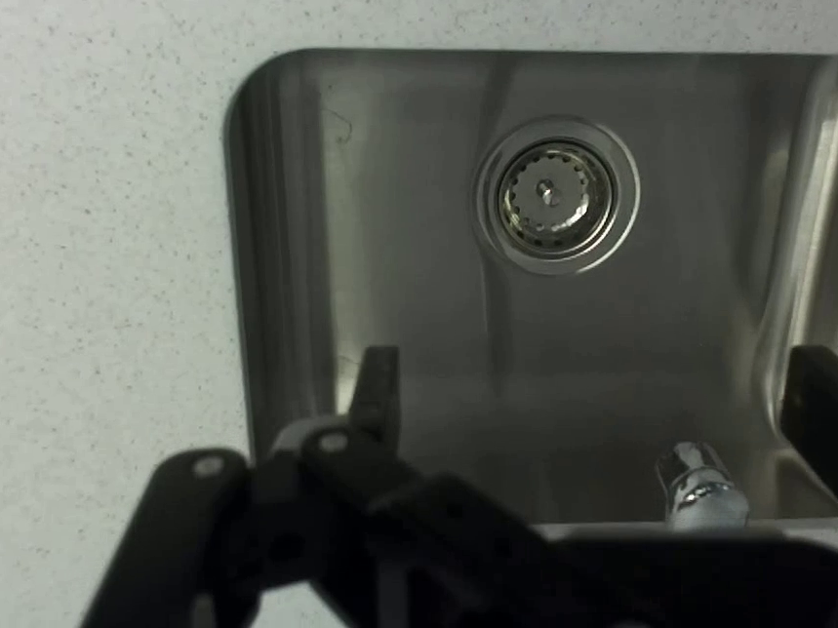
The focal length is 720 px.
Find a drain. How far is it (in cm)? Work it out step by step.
Location: (557, 173)
Opposite edges: (476, 196), (638, 196)
Size in the image = 638 - 476 = 162 px
Actual size ≈ 11.7 cm
Distance = focal length × actual size / size in the image = 720 × 11.7 / 162 = 52.0 cm
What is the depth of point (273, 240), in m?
0.468
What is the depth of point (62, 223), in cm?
33.7
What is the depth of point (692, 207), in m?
0.516
